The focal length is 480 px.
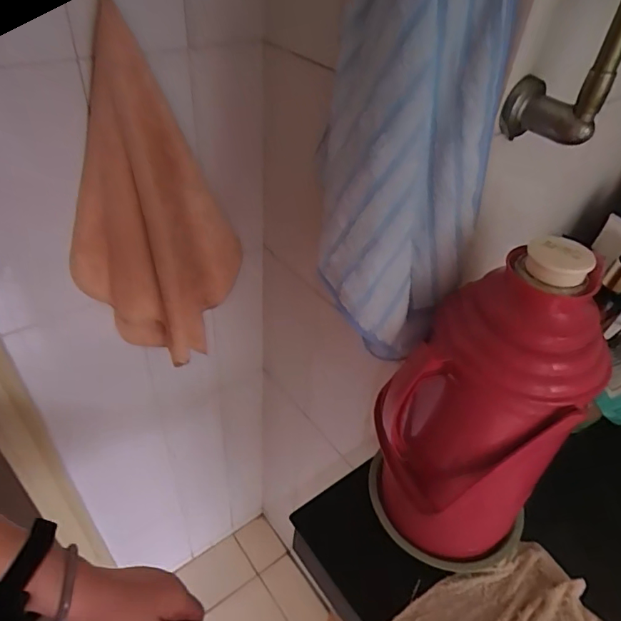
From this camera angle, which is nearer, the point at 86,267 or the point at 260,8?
the point at 260,8

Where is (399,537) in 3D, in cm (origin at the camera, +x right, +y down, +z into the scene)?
(10.5, 26.8, 56.6)

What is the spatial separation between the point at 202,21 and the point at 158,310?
35.9 centimetres

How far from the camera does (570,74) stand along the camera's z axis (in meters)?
0.404

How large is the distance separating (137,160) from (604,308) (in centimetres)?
54.7

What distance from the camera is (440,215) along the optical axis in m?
0.416

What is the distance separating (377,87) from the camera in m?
0.376

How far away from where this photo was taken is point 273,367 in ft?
3.229

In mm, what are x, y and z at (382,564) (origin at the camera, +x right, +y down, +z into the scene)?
(85, 302, 572)

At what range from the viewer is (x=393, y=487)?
57.7cm

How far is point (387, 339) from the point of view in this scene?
448 millimetres

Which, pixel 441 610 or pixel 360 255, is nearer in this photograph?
pixel 360 255

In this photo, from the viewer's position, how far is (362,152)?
1.300 feet

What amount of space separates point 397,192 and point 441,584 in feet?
1.431

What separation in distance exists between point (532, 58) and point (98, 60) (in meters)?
0.392

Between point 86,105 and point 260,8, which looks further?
point 86,105

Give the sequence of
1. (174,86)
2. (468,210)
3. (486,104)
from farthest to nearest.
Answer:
(174,86) > (468,210) > (486,104)

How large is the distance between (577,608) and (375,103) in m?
0.565

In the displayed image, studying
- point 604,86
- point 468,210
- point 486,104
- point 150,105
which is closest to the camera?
point 604,86

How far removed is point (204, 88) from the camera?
606 millimetres

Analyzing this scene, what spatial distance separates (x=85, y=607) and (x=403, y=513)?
0.340 metres

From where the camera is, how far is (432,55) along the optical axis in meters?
0.356

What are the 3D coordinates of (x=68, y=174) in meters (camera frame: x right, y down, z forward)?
(-0.283, -0.159, 0.560)
